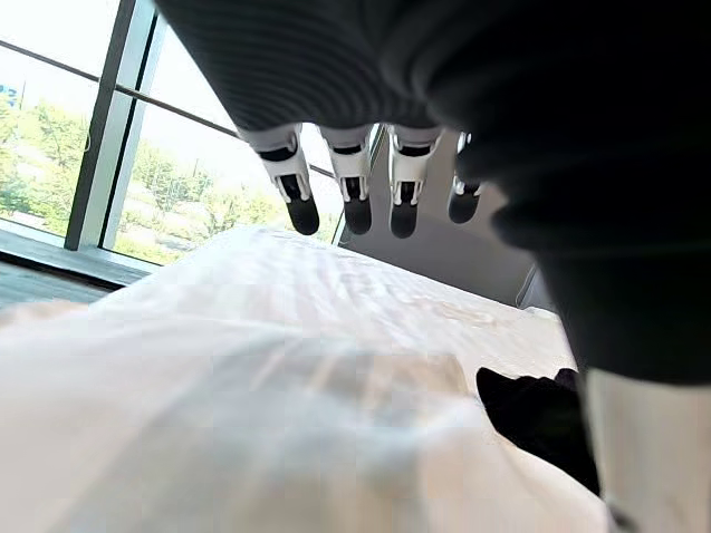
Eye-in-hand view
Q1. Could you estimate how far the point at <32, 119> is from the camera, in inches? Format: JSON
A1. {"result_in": 61}

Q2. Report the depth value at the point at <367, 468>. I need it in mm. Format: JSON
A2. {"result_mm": 146}

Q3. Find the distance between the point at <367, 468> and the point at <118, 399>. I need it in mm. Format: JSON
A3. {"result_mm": 112}

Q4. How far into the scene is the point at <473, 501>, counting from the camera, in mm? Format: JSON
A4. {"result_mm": 138}

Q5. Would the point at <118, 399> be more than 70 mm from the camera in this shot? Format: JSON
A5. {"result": true}

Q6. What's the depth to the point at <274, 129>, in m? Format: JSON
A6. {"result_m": 0.09}

